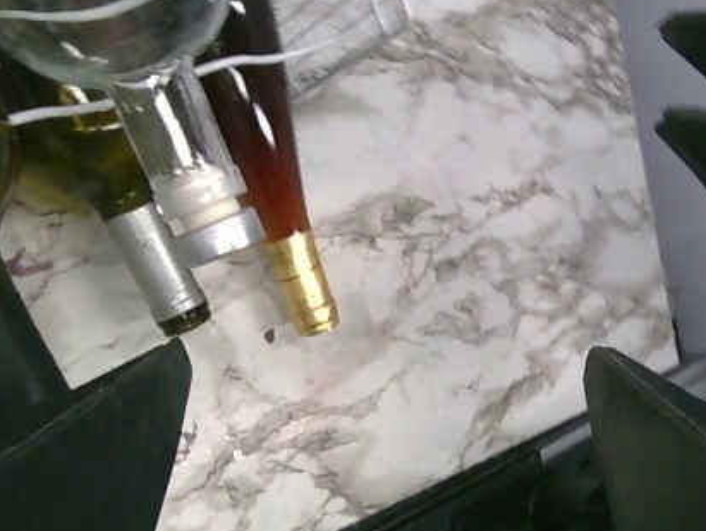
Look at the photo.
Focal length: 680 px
The distance from the camera to pixel [57, 73] is 25.1 cm.
By my estimate, pixel [502, 71] is 58.0 cm from the camera.
The z-distance from the camera to pixel [655, 401] is 10.4 cm.
